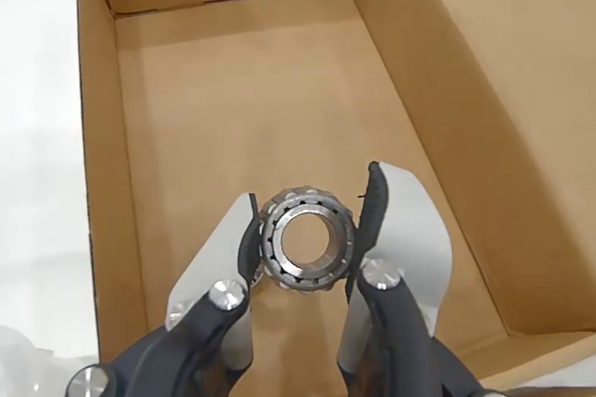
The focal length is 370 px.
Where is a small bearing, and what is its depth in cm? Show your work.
Pixel: (294, 202)
Edge pixels: (307, 186), (308, 292)
Apparent size = √((308 − 307)² + (292 − 186)²) = 106 px
True size ≈ 3.5 cm
Depth = focal length × true size / apparent size = 370 × 3.5 / 106 = 12.2 cm
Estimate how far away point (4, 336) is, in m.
0.194
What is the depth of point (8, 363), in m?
0.189
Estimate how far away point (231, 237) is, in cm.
10.8
